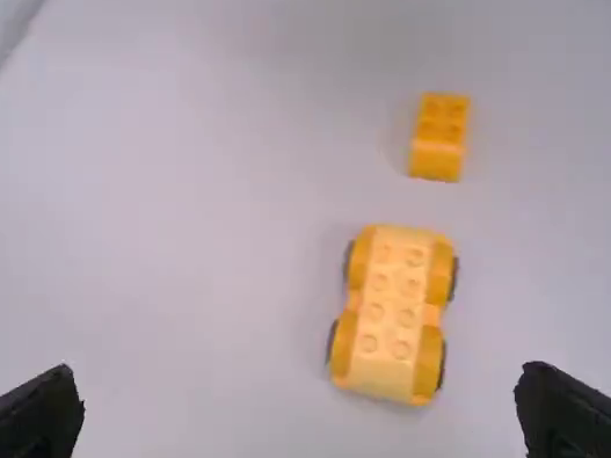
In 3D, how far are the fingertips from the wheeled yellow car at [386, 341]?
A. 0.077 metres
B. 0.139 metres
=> B.
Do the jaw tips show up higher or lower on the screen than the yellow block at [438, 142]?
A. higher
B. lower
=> B.
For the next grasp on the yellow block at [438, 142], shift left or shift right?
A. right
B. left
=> A.
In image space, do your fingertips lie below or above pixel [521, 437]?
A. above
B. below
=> A.
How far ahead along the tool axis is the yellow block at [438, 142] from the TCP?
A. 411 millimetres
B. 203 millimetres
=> B.
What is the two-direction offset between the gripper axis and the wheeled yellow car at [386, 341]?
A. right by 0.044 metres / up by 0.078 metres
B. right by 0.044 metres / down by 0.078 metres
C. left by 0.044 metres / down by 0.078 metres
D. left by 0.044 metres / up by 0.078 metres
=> B.
